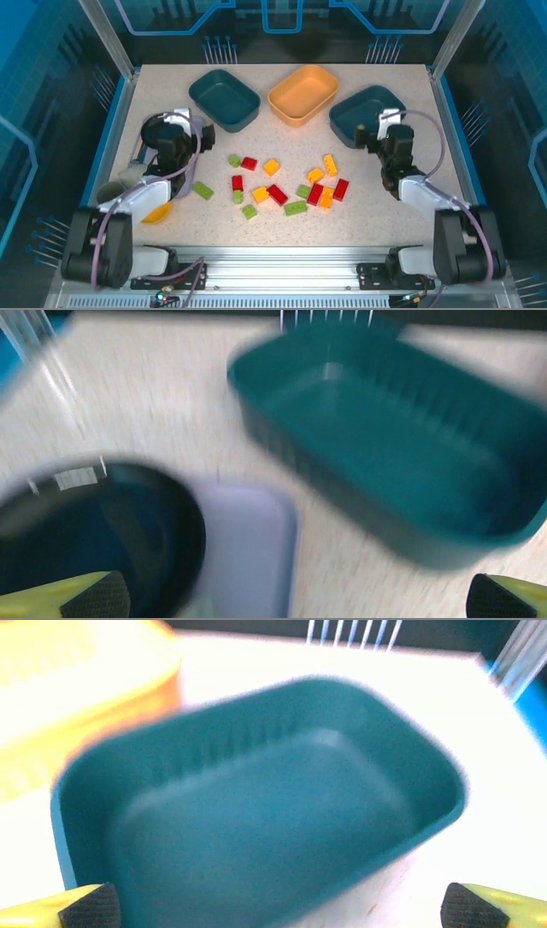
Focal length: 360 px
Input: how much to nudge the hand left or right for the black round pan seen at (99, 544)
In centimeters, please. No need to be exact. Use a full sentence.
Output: The lateral shift required before the jaws line up with the black round pan seen at (99, 544) is 13 cm left.
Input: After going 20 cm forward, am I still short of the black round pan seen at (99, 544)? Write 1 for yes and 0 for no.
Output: 0
